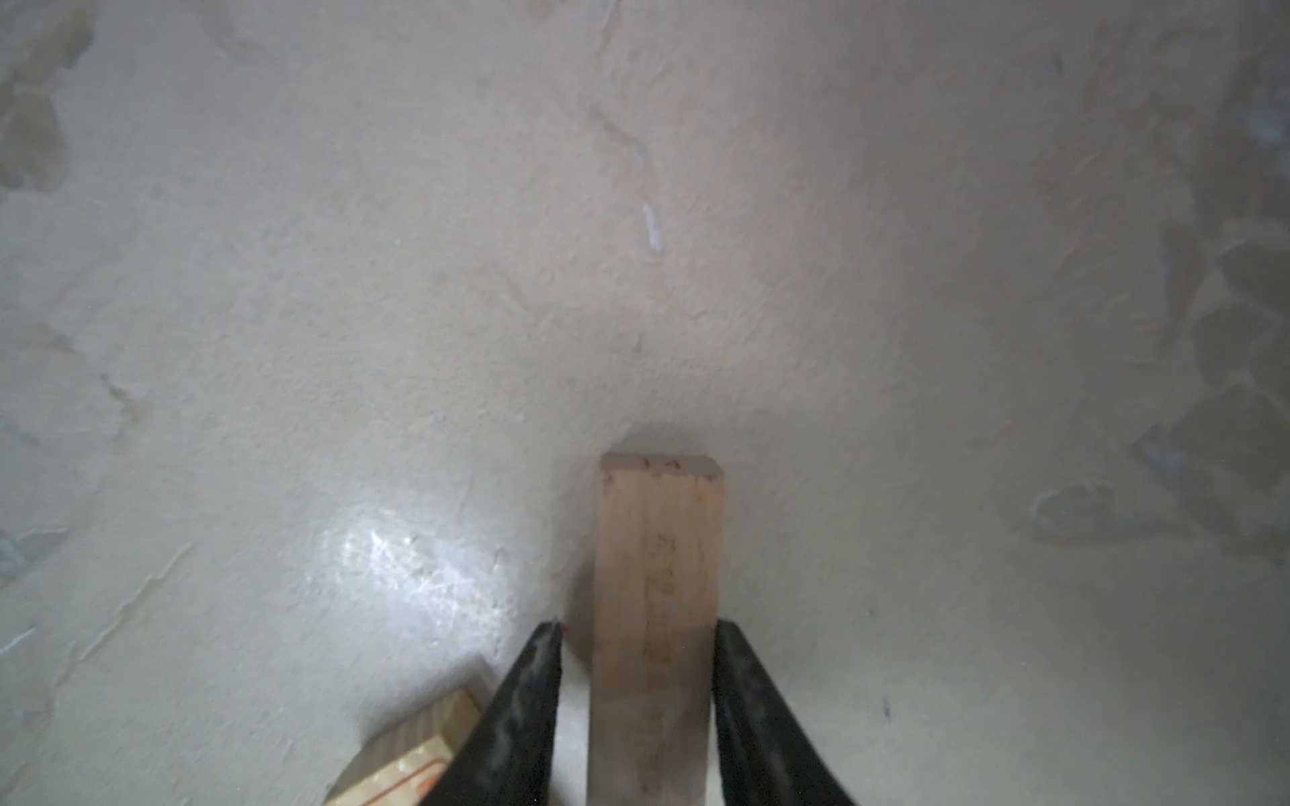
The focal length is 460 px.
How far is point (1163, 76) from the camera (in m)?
0.098
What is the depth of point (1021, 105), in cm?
9.7
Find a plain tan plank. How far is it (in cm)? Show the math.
Location: (660, 494)
Endpoints: (593, 627), (713, 636)
Apparent size = √((713 - 593)² + (636 - 627)²) = 120 px
True size ≈ 2.3 cm
Distance = focal length · true size / apparent size = 460 · 2.3 / 120 = 8.8 cm
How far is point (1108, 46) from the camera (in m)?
0.097
